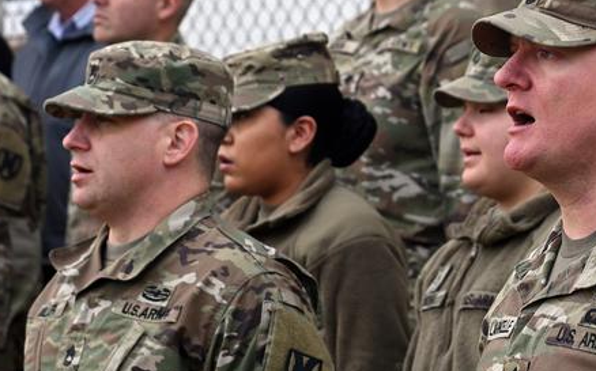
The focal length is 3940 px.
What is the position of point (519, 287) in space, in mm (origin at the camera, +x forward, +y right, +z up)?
(6879, 387, -178)

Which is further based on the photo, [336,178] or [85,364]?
[336,178]

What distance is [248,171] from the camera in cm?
1114

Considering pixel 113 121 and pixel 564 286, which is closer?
pixel 564 286

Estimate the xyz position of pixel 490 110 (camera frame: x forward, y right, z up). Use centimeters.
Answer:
(1022, 50, 19)

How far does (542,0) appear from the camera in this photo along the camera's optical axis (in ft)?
22.3

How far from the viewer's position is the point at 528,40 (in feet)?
21.6

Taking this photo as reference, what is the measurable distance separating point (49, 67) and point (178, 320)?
22.7ft

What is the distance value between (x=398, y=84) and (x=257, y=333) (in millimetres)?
3698

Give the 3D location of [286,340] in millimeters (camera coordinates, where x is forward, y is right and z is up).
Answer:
(8559, -25, -337)

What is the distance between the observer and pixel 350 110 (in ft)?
37.0

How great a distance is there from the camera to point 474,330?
32.0ft

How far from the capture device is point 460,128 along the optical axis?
10.2m

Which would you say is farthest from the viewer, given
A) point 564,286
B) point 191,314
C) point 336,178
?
point 336,178

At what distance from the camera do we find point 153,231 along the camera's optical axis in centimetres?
890

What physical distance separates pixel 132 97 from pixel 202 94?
209 mm

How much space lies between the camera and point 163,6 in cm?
1354

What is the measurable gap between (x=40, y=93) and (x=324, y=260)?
470 centimetres

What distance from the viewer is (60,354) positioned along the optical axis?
879 cm

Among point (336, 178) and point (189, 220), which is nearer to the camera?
point (189, 220)

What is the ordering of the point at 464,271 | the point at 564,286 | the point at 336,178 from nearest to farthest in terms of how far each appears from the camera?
the point at 564,286 < the point at 464,271 < the point at 336,178

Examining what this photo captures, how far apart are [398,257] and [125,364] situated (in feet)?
8.14

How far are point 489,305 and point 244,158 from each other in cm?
166
